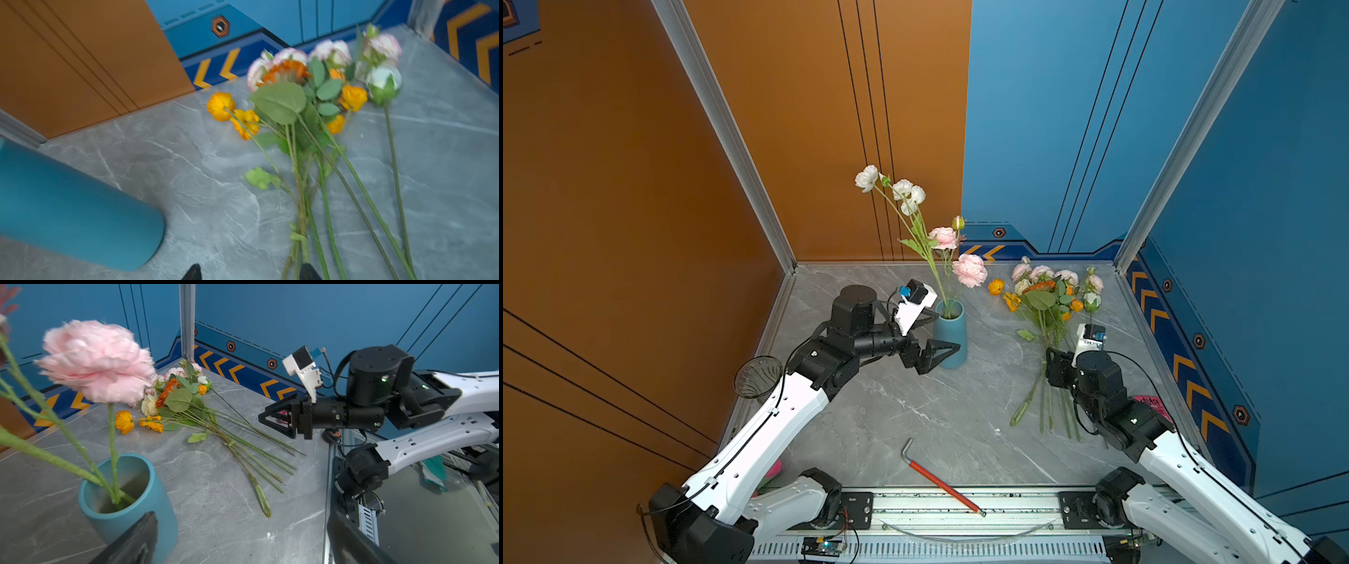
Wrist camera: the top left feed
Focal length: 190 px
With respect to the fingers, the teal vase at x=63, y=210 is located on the left.
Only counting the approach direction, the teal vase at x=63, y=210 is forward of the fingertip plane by 10.1 centimeters.
